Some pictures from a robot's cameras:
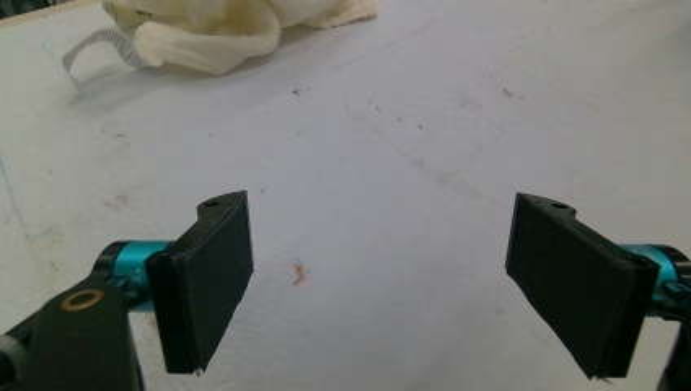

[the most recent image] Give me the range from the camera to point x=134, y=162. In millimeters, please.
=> 203 mm
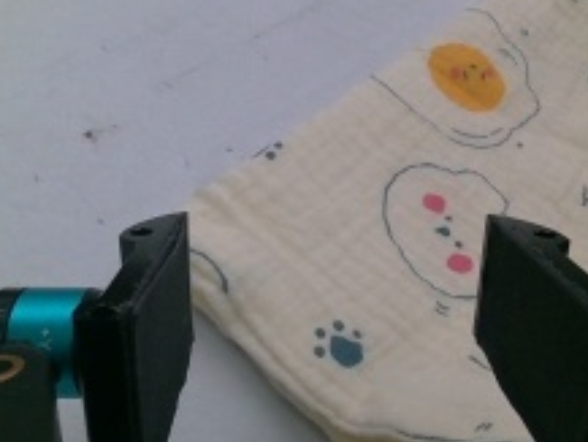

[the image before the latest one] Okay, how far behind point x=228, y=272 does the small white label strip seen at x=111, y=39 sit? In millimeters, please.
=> 203 mm
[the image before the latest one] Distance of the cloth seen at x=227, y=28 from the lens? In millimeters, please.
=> 259 mm
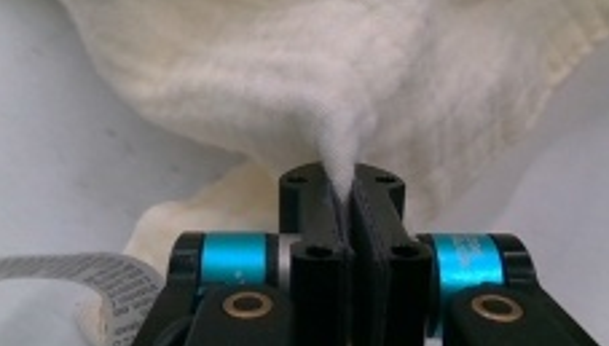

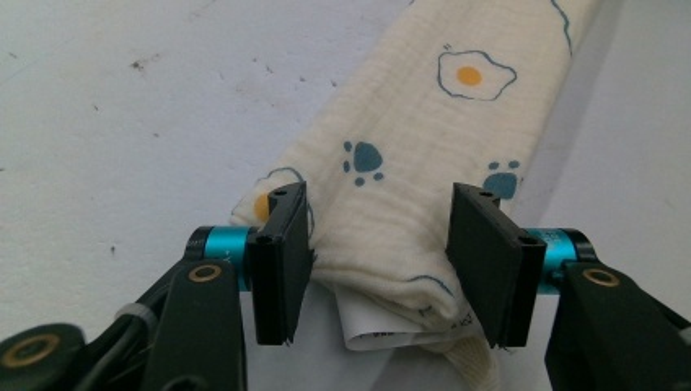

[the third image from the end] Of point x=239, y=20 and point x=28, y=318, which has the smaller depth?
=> Point x=28, y=318
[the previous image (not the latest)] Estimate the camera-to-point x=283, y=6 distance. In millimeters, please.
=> 133 mm
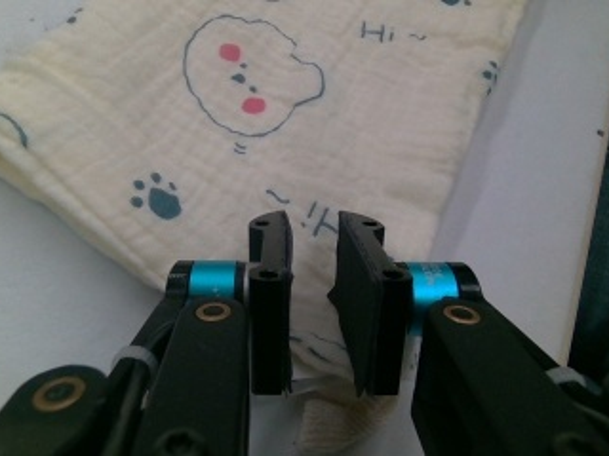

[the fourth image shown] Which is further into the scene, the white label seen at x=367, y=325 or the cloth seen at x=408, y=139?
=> The cloth
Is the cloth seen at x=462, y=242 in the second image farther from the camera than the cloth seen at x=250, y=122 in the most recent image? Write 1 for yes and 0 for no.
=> 1
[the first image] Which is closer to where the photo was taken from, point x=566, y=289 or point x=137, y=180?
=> Point x=566, y=289
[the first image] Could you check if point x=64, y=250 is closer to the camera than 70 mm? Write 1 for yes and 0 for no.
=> 0
